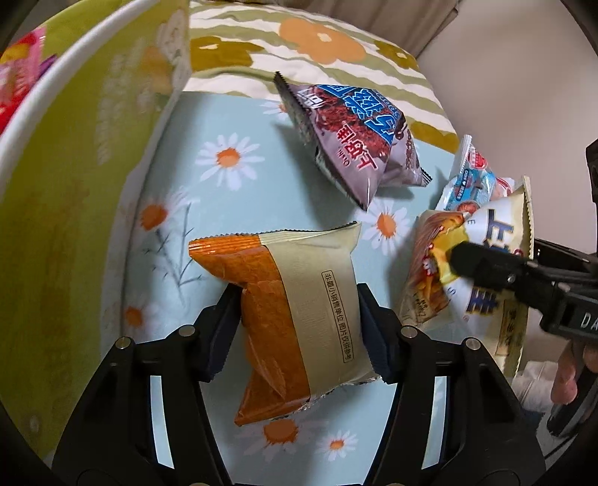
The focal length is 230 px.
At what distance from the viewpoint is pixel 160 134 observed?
0.485ft

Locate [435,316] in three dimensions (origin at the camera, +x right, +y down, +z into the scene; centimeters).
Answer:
(9.3, 6.0, 12.9)

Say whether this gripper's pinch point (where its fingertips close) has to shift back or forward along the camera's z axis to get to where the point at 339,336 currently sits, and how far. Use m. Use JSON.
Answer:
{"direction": "back", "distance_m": 0.039}

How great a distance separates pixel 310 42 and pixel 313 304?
76.5cm

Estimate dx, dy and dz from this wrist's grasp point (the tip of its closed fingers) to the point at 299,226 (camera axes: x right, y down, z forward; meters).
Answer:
(0.001, -0.036, 0.040)

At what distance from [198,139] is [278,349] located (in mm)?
170

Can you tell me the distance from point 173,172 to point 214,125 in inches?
2.31

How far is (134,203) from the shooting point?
12.6 centimetres

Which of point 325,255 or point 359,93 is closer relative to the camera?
point 325,255

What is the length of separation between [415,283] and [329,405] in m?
0.11

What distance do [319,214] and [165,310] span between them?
0.435 ft

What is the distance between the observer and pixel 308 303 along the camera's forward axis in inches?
3.65

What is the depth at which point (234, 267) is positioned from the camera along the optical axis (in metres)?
0.10

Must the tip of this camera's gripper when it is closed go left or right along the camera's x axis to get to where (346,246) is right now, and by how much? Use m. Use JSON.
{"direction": "right", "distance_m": 0.024}

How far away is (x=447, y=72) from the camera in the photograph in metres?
0.71

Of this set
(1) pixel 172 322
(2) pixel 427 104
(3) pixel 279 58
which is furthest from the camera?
(2) pixel 427 104

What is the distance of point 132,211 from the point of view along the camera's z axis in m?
0.13

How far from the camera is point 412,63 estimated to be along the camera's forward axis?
0.71 meters

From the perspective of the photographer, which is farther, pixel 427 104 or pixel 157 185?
pixel 427 104

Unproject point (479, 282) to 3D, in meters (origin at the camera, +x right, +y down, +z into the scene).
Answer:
(0.097, 0.029, 0.093)

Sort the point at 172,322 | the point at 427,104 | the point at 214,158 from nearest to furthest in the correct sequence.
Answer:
the point at 172,322
the point at 214,158
the point at 427,104

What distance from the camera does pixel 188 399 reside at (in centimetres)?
4.3

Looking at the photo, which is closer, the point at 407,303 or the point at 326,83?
the point at 407,303

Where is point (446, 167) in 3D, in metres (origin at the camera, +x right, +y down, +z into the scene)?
(0.202, -0.084, 0.261)

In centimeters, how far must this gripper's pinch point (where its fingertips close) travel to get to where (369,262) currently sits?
7.5

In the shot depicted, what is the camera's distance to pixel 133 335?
114 mm

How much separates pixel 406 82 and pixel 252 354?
874mm
